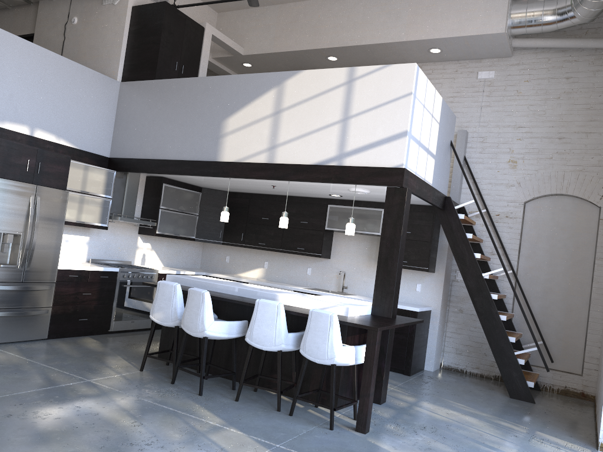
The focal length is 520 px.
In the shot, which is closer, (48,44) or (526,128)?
(526,128)

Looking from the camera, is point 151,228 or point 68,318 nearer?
point 68,318

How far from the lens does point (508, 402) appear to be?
19.8 ft

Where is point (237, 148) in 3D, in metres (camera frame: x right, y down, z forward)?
(-0.79, -1.05, 6.37)

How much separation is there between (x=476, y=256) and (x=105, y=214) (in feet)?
16.2

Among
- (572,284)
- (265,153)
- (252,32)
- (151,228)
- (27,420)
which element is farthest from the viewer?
(252,32)

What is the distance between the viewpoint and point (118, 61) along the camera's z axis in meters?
7.52

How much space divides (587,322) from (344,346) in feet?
14.0

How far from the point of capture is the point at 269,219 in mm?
8419

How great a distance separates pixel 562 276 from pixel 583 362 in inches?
45.3

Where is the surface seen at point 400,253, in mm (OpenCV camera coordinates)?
(998, 201, 5286)

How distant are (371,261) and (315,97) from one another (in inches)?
114

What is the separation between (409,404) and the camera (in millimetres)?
5390

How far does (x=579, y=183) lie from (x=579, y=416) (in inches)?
119

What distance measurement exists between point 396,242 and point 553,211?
315 centimetres

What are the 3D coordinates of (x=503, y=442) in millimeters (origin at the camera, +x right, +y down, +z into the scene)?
(1746, 1804, 4508)

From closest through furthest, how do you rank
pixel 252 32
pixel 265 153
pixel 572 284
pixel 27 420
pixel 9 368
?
1. pixel 27 420
2. pixel 9 368
3. pixel 265 153
4. pixel 572 284
5. pixel 252 32

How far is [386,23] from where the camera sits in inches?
301

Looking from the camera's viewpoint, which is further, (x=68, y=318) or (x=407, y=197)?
(x=68, y=318)

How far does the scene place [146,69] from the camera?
7.33 meters

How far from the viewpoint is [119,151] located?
7.36 meters

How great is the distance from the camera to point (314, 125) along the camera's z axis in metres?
5.88

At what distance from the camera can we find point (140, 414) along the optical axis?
13.3 ft
